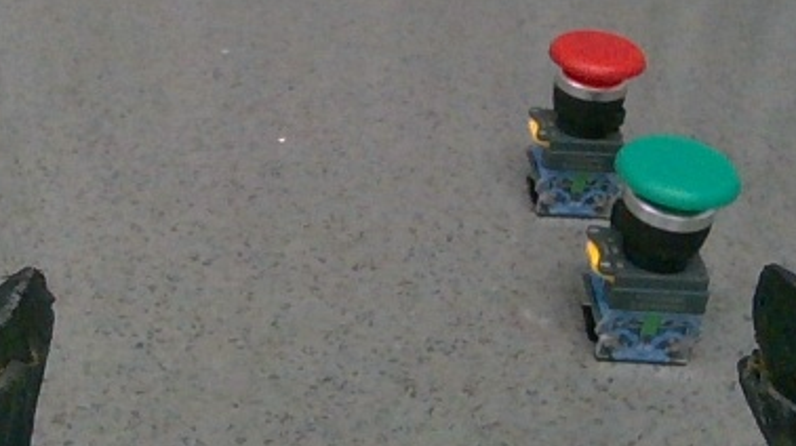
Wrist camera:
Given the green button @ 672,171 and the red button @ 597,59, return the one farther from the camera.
red button

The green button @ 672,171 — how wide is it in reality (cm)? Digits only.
3.5

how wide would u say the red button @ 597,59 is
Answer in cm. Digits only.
3.6

